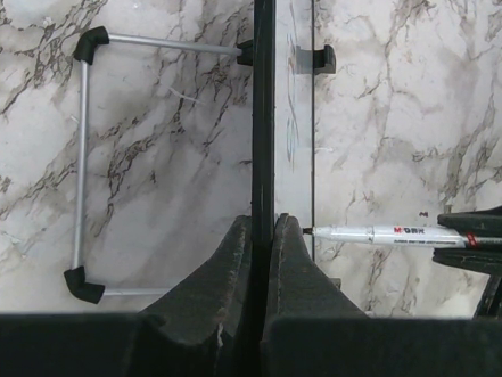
**Question:** Q: how far are the fingertips from the marker at pixel (x=444, y=236)? Roughly is fine. Write numbers in words.
**Answer:** One hundred nineteen millimetres.

